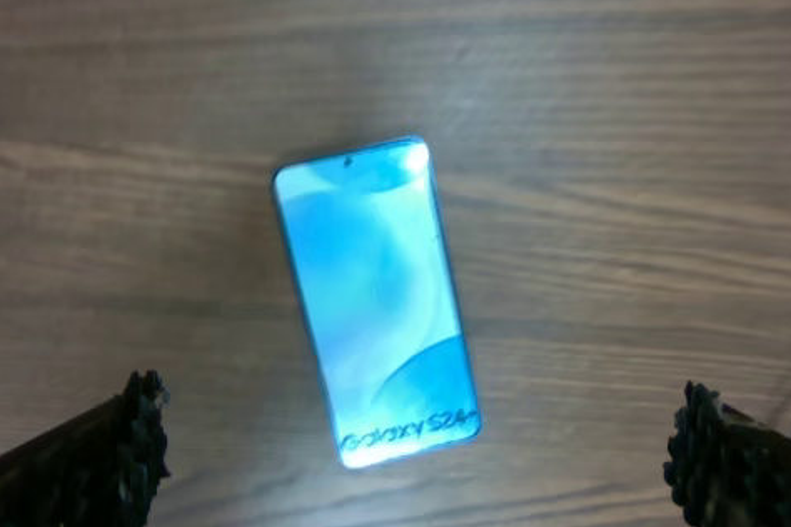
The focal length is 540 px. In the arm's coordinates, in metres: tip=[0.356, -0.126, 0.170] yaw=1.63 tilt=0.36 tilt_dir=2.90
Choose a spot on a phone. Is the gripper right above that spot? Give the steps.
Phone: pixel (354, 195)
Spot straight below the gripper: (385, 259)
Gap right in the picture: about -0.014 m
Gap up in the picture: about 0.030 m
Picture right, in the arm's axes = (cos(yaw), sin(yaw)) = (cos(1.63), sin(1.63)) = (-0.059, 0.998)
Picture up, in the arm's axes = (-sin(yaw), cos(yaw)) = (-0.998, -0.059)
Move = gap right * picture right + gap up * picture up = -0.014 * (-0.059, 0.998) + 0.030 * (-0.998, -0.059) = (-0.029, -0.016) m
Goal = tip + move = (0.356, -0.126) + (-0.029, -0.016) = (0.327, -0.142) m
Length of the move = sqrt((-0.029)^2 + (-0.016)^2) = 0.033 m
Lined up (within 0.02 m)? 0.033 >= 0.02, so no
